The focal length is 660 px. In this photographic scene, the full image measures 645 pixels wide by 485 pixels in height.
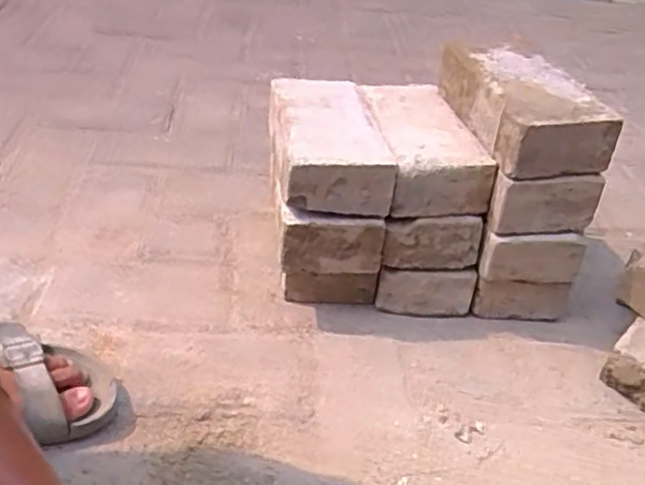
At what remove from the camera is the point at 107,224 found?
0.832 metres

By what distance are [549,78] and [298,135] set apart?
26.2 centimetres

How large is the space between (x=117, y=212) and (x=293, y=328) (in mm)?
306

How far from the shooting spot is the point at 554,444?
63.2 cm

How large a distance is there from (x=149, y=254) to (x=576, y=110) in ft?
1.618

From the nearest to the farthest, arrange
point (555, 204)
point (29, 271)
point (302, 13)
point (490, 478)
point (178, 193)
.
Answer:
point (490, 478), point (555, 204), point (29, 271), point (178, 193), point (302, 13)

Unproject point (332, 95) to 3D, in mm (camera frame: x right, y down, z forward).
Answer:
(11, -164, 737)

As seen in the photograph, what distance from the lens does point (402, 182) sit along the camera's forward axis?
2.128 feet

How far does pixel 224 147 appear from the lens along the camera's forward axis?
0.989 m

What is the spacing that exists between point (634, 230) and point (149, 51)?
0.928 meters

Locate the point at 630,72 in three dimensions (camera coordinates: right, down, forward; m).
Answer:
(0.637, -0.351, 1.366)

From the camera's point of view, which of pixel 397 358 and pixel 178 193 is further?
pixel 178 193

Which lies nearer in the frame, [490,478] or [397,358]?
[490,478]

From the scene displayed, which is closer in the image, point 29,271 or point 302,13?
point 29,271

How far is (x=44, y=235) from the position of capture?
0.804 meters

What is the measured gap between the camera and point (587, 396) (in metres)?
0.675

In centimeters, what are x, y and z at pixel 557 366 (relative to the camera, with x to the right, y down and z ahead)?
(24.8, 13.1, 69.8)

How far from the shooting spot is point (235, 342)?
68.9 cm

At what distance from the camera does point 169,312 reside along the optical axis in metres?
0.714

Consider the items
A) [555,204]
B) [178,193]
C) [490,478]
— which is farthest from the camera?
[178,193]

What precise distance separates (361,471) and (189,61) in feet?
2.907

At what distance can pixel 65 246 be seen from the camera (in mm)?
787

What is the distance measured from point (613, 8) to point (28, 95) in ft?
4.742
